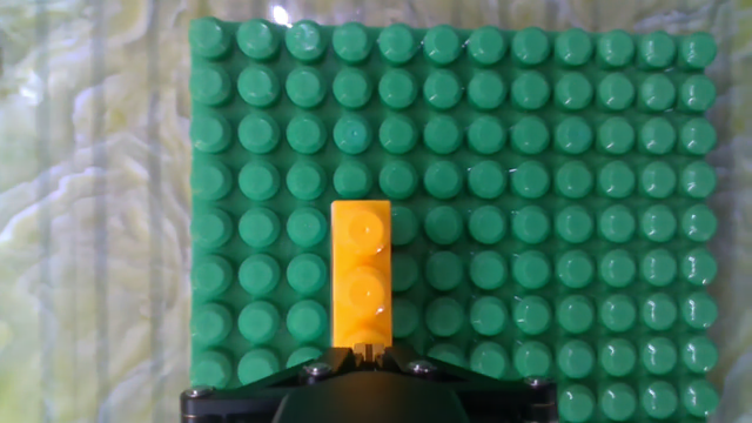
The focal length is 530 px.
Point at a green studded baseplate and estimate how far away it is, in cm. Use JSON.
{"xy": [529, 134], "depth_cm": 37.3}
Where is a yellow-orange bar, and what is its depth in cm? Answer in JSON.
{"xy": [361, 217], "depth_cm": 26.8}
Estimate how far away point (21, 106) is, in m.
0.396
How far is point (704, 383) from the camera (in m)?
0.390
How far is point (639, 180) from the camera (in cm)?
38.5
